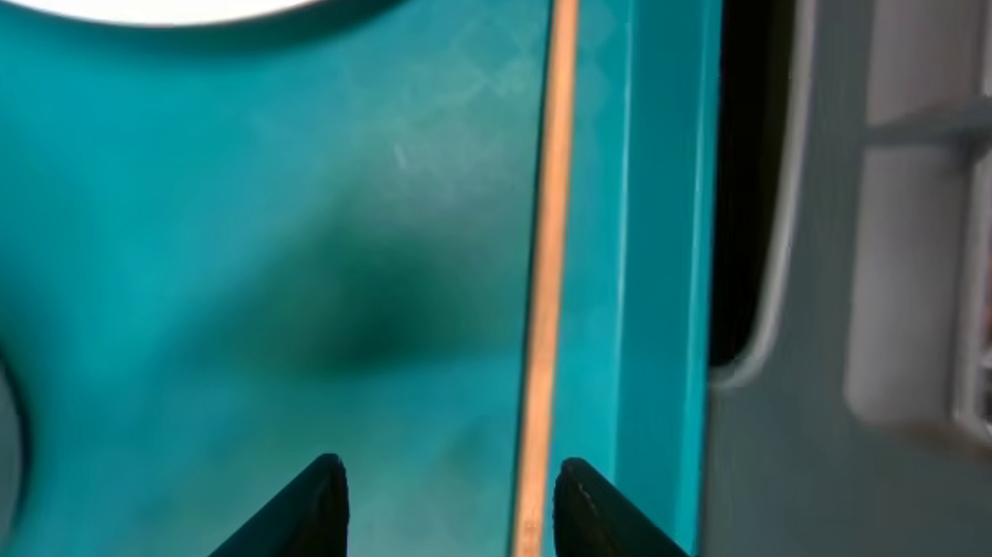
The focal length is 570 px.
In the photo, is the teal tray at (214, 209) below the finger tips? No.
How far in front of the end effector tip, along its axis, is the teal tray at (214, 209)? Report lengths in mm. Close to 62 mm.
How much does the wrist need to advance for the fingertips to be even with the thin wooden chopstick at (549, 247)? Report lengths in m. 0.065 m or so.
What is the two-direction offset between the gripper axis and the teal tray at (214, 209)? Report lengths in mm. Move the gripper 58 mm to the left and 29 mm up.
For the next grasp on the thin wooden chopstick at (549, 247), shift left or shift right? Looks like right.
